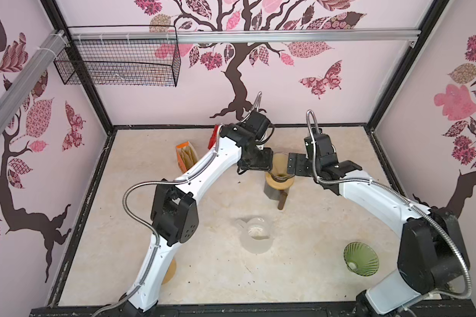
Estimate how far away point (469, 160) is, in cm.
78.6
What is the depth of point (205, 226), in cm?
93.6
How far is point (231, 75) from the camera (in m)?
1.093
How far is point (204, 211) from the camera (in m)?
0.973
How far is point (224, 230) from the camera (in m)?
0.930
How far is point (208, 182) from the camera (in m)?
0.612
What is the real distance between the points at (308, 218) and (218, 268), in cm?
35.0
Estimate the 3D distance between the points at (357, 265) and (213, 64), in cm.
84.2
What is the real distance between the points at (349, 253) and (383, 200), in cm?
37.3
